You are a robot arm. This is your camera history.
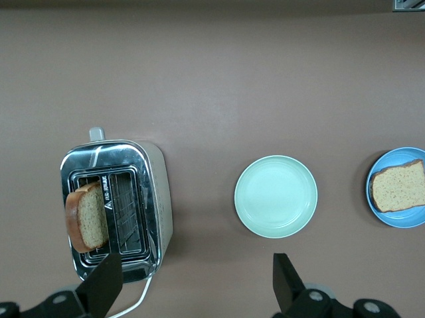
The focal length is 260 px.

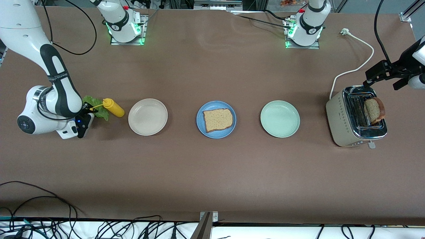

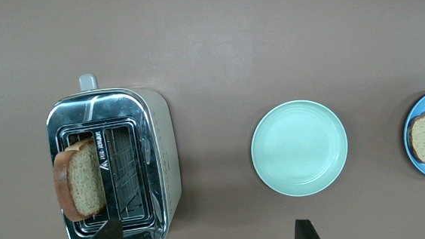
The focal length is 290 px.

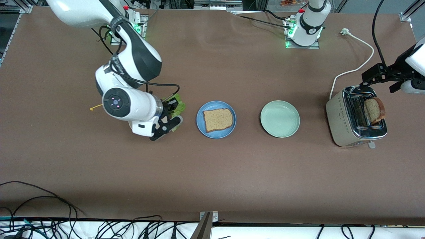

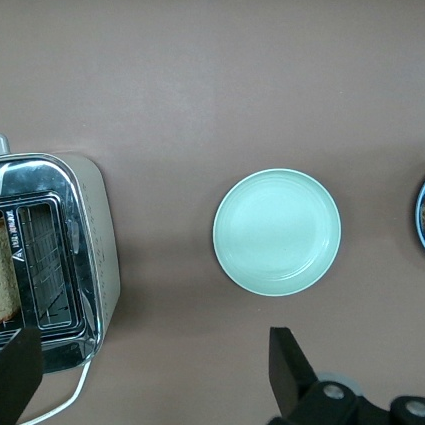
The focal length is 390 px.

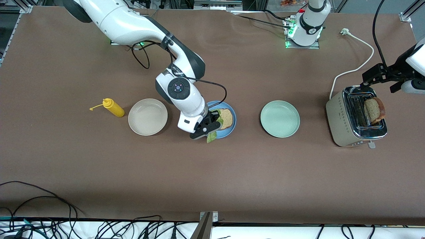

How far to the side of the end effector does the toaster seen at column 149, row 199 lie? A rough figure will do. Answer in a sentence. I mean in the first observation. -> My estimate is 10 cm to the left.
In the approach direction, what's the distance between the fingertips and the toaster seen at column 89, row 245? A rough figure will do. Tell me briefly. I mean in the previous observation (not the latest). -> 26 cm ahead.
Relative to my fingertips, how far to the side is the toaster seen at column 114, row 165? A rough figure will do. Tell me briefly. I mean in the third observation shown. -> 16 cm to the left, approximately.
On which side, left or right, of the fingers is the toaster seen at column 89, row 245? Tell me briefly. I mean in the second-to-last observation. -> left
